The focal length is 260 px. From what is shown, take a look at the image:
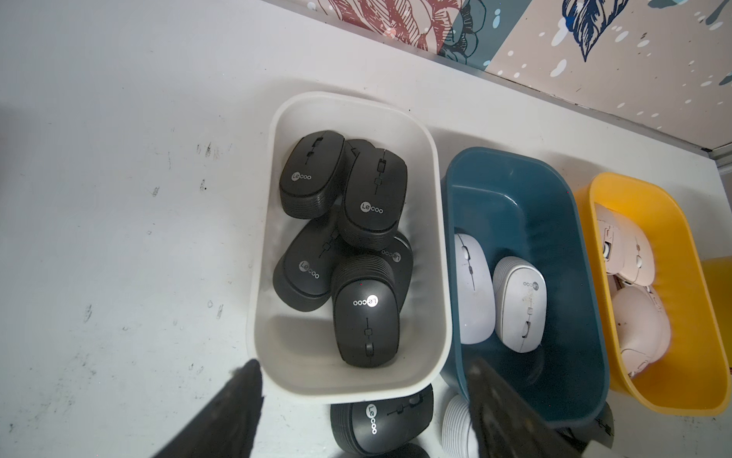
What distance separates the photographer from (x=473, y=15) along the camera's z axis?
14.70 inches

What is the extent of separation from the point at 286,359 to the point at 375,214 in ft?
0.46

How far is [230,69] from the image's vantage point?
301 millimetres

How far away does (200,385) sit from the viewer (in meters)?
0.22

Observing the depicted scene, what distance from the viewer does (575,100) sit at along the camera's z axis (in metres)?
0.48

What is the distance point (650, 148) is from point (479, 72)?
351 millimetres

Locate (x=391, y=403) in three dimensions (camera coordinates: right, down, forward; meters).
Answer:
(0.022, 0.142, 0.230)

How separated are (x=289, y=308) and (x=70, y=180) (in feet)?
0.74

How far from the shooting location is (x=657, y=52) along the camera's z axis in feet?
1.30

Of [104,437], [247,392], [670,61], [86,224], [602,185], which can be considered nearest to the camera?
[247,392]

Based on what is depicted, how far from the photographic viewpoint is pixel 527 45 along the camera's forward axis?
0.40m

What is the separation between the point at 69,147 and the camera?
0.781 ft

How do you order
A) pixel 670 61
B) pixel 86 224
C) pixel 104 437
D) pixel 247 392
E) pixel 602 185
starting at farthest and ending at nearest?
pixel 670 61 → pixel 602 185 → pixel 86 224 → pixel 104 437 → pixel 247 392

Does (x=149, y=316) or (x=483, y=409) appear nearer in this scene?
(x=483, y=409)

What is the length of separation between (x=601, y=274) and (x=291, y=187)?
1.101 feet

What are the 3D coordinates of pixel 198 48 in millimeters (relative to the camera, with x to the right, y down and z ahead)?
(-197, -198, 297)

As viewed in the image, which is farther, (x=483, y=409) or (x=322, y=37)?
(x=322, y=37)

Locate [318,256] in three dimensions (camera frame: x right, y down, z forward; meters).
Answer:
(-0.045, 0.023, 0.241)

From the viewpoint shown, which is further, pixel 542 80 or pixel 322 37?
pixel 542 80

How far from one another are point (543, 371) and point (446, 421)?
12.9cm

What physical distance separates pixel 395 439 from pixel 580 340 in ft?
0.69

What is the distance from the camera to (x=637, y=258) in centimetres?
33.6

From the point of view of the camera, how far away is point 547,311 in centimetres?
31.1
